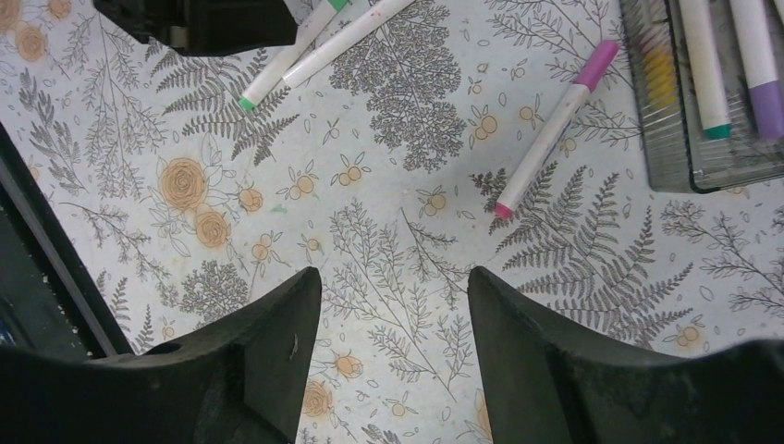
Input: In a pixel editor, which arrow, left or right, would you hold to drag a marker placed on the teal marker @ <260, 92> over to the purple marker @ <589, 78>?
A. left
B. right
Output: B.
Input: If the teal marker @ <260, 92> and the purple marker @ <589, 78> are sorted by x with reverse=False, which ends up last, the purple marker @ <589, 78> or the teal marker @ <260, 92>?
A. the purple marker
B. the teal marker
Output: A.
